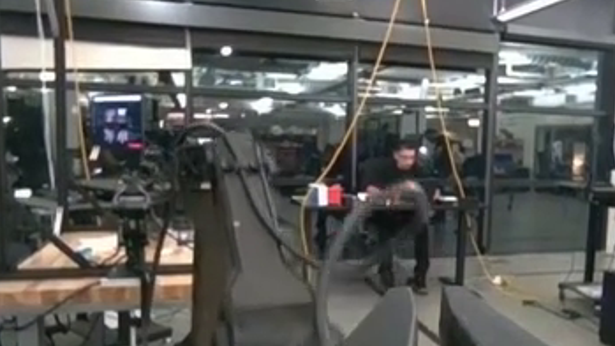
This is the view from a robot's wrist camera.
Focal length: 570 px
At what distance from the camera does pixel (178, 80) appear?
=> Its depth is about 198 in.
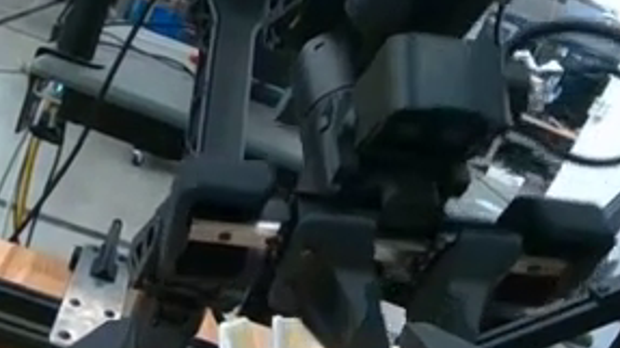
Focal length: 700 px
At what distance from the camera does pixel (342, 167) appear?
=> Its depth is about 11 in.
